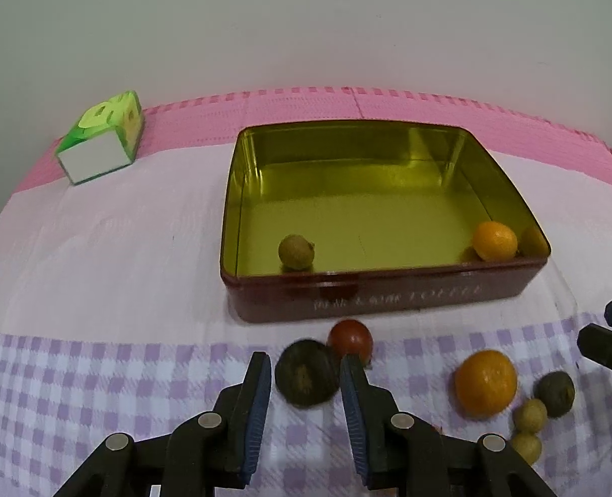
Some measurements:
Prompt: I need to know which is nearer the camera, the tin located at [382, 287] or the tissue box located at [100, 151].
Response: the tin

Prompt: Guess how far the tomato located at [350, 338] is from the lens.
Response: 0.171 m

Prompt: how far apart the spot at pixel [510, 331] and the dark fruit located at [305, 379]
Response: 0.160 m

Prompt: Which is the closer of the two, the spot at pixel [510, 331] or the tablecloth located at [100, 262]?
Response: the spot at pixel [510, 331]

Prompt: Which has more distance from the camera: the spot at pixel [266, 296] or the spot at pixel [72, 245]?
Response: the spot at pixel [72, 245]

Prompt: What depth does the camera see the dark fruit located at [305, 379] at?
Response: 0.156 m

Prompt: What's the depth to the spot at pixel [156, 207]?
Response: 0.282 m

